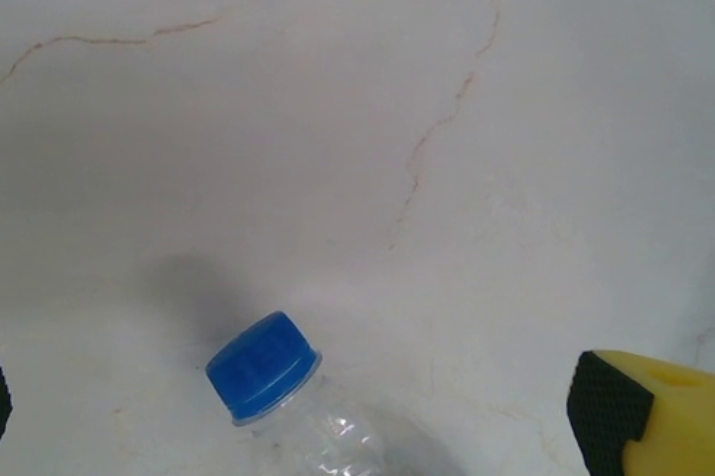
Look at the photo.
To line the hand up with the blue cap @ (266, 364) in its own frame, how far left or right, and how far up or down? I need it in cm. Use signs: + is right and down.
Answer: (-0.4, +4.6)
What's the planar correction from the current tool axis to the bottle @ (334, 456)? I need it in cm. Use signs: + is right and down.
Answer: (+1.9, +10.4)
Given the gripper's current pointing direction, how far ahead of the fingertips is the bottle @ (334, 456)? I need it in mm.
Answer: 66
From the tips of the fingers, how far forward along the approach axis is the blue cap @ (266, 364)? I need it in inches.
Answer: 2.0
